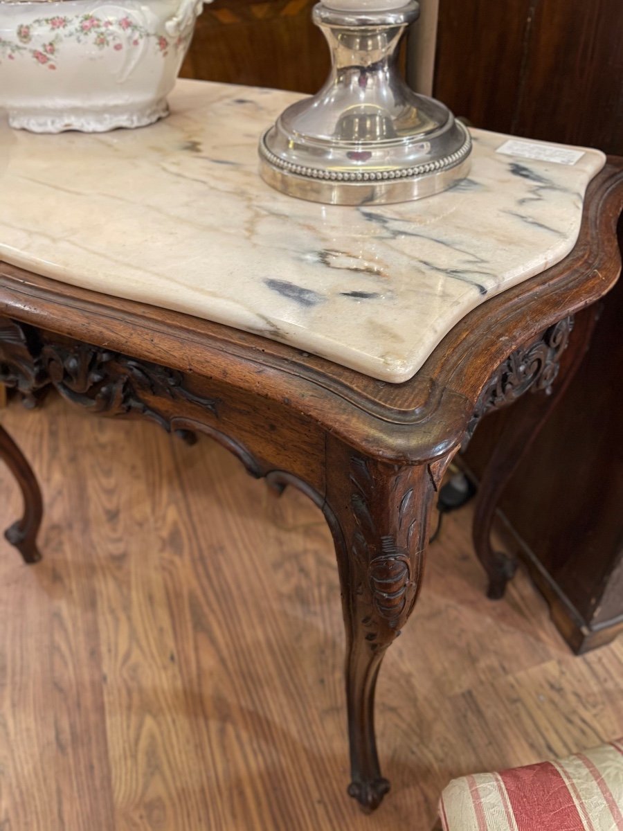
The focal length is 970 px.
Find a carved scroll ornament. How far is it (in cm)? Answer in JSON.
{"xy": [524, 373], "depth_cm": 117.0}
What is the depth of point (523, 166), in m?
1.256
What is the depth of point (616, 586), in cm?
163.0
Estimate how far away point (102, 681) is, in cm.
171.4
